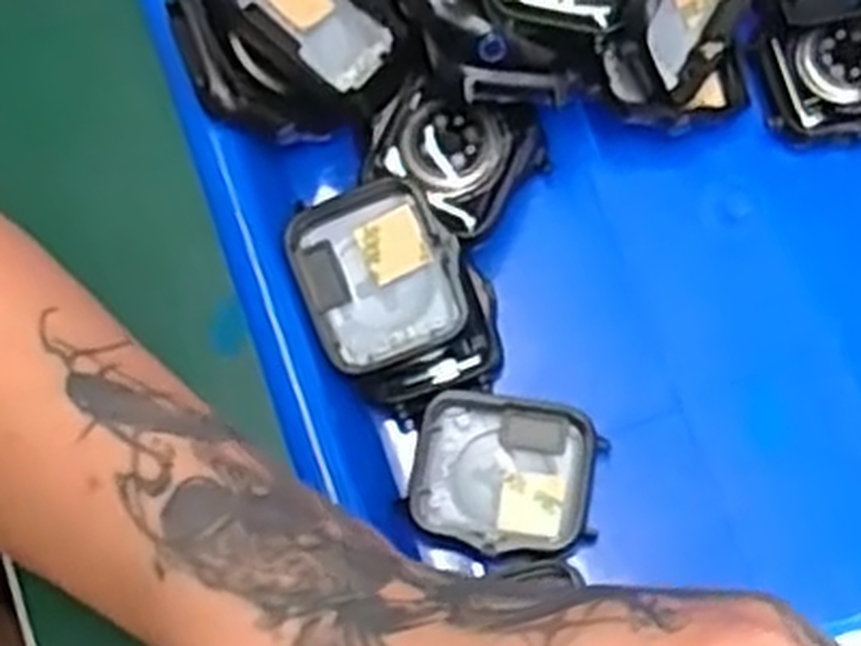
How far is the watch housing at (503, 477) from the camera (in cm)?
30.6
